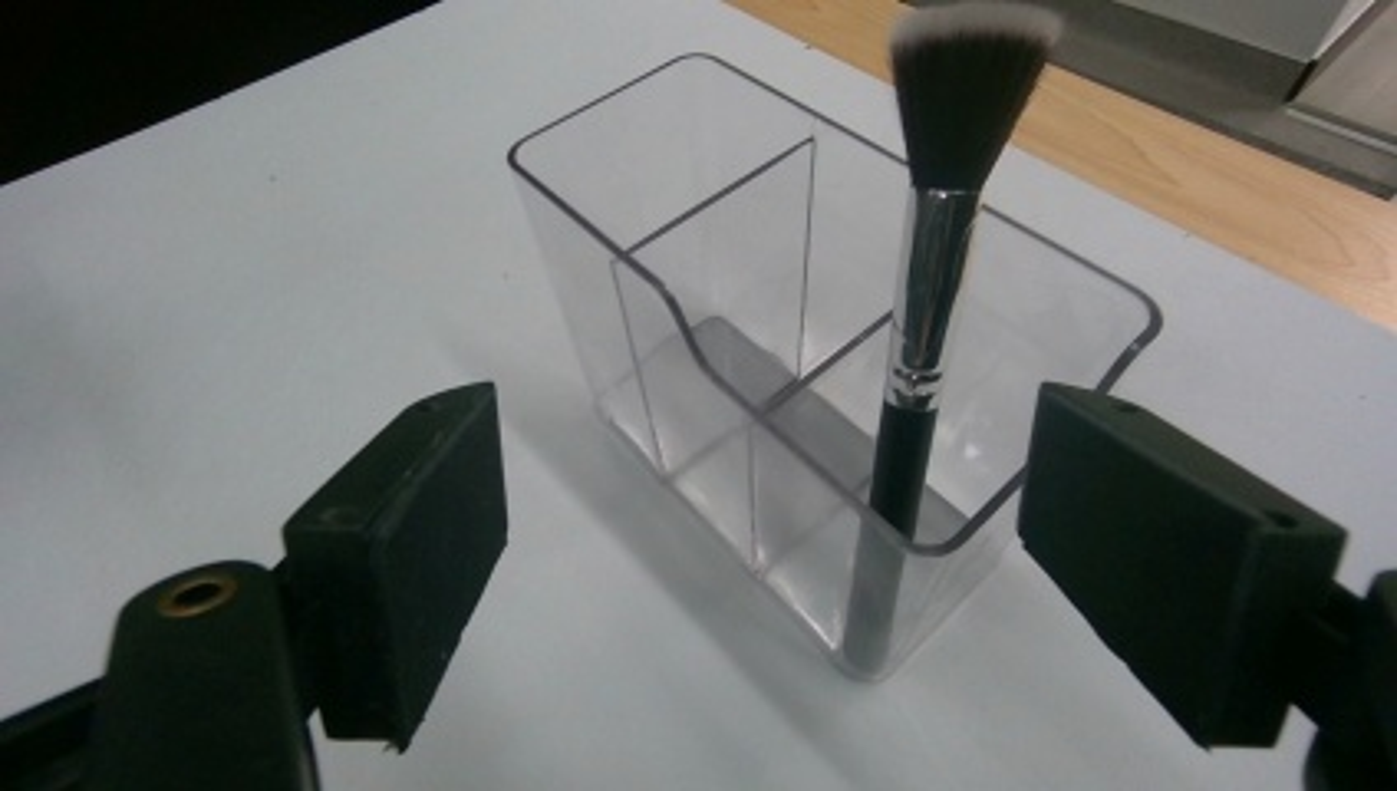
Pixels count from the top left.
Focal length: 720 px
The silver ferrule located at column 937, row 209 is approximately 1.1 cm in width.
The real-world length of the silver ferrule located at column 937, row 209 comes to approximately 4.3 cm.
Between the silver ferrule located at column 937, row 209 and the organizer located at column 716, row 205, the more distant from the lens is the organizer.
